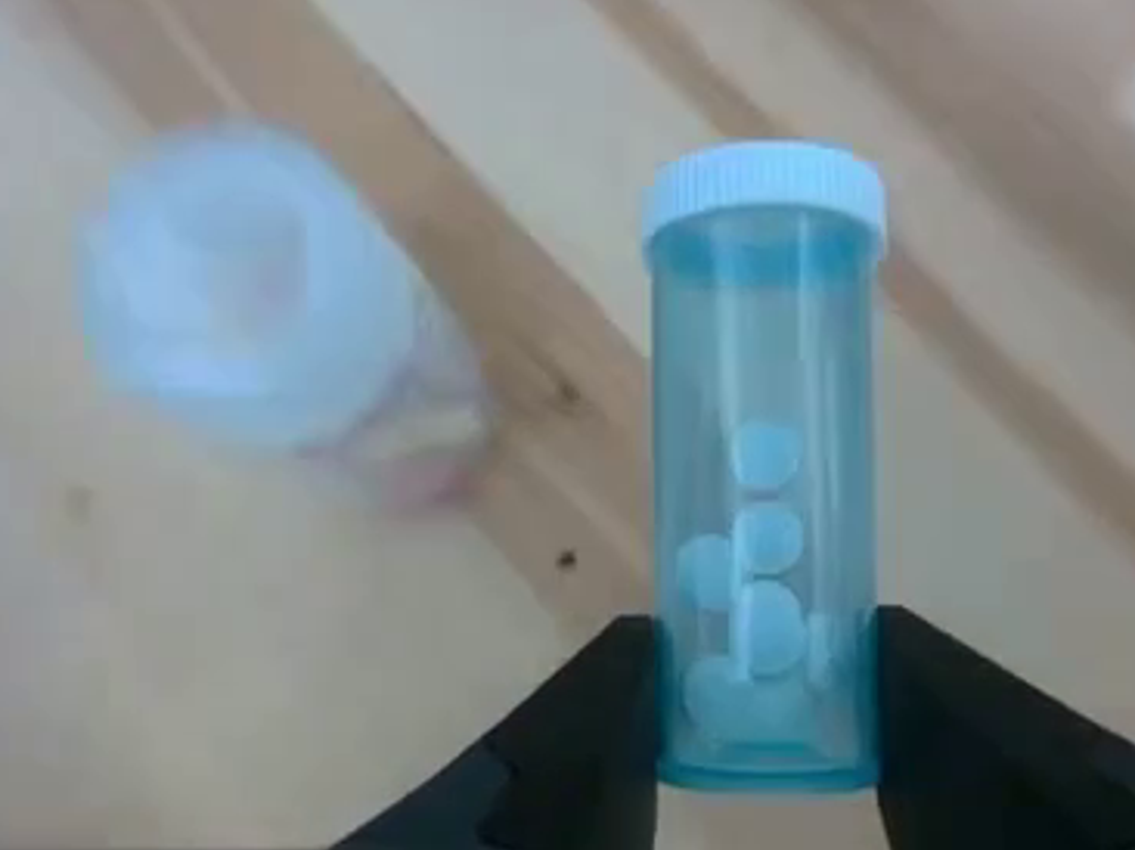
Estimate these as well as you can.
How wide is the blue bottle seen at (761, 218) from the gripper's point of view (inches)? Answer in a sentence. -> In reality, the blue bottle seen at (761, 218) is 0.8 in wide.
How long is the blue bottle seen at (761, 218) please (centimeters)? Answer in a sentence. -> Lengthwise, the blue bottle seen at (761, 218) comes in at around 6.2 cm.
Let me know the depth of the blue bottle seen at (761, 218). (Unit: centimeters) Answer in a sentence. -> In camera coordinates, the blue bottle seen at (761, 218) has a depth of 10.0 cm.
